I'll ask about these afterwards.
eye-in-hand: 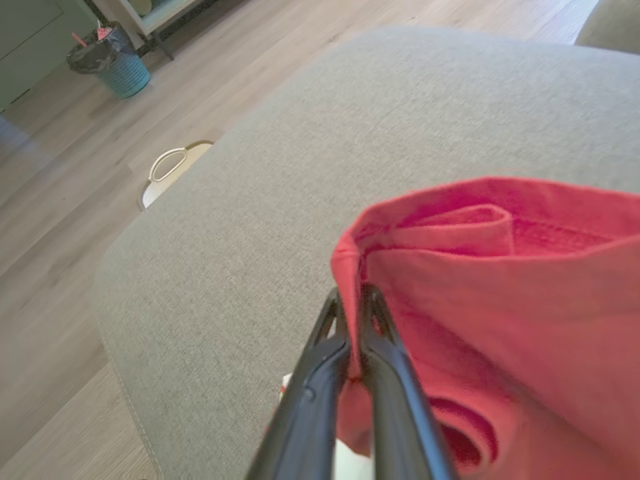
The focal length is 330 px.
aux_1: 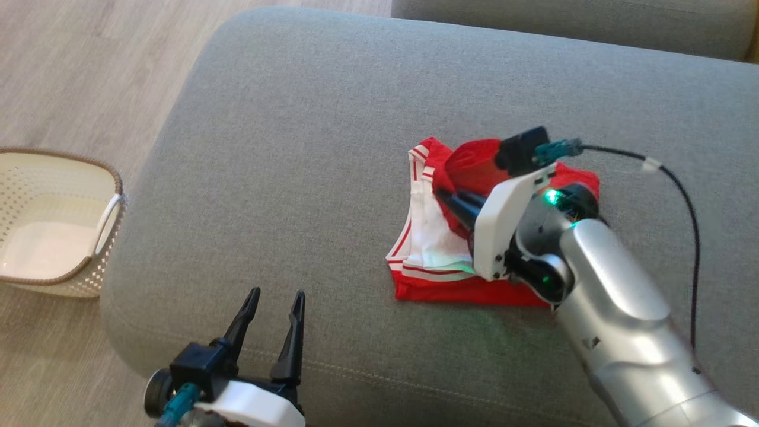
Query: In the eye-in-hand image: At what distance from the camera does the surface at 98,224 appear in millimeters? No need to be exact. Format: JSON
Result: {"result_mm": 1258}
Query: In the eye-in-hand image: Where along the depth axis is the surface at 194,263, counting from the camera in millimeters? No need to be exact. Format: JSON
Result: {"result_mm": 297}
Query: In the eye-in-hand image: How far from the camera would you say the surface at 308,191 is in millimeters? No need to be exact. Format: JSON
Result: {"result_mm": 280}
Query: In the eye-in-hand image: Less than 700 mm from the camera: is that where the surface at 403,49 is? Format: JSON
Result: {"result": true}
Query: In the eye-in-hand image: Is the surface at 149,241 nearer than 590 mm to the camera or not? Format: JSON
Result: {"result": true}
